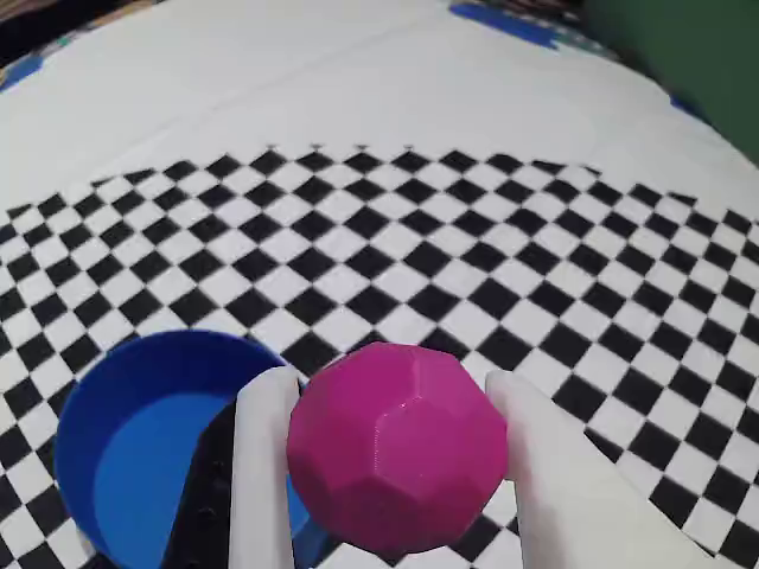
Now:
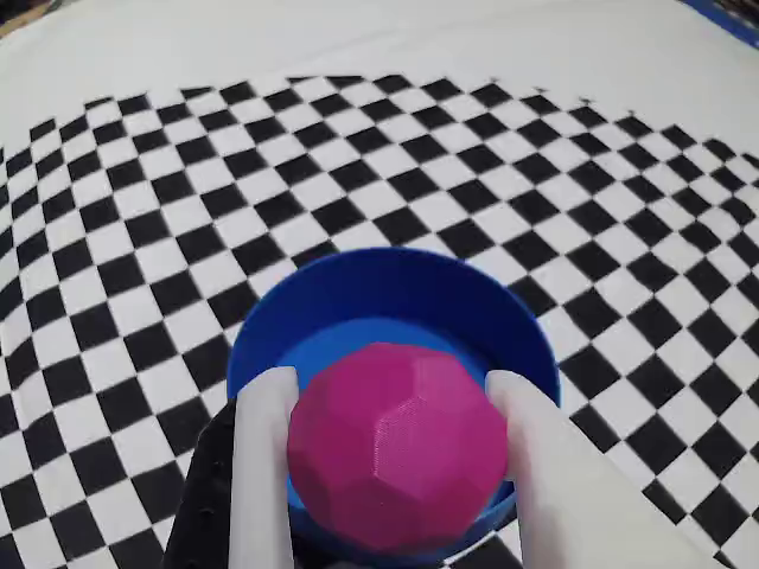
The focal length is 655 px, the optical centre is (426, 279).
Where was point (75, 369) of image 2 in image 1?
out of view
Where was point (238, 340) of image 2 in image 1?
[59, 435]
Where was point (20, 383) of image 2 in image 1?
out of view
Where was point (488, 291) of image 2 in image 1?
[255, 356]
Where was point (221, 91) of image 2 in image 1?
[38, 207]
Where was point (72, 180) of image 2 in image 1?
out of view
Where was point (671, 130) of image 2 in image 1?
[451, 156]
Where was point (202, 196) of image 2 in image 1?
[31, 309]
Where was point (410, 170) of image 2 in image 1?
[198, 251]
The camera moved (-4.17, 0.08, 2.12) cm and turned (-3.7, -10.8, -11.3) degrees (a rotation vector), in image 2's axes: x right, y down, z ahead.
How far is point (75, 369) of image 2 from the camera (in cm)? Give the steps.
In image 1: out of view, so can't triangulate
Depth by eye ~ 22.1 cm
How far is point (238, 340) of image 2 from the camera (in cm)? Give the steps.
In image 1: (59, 435)
Lens distortion: too large to triangulate
Depth by eye ~ 18.9 cm
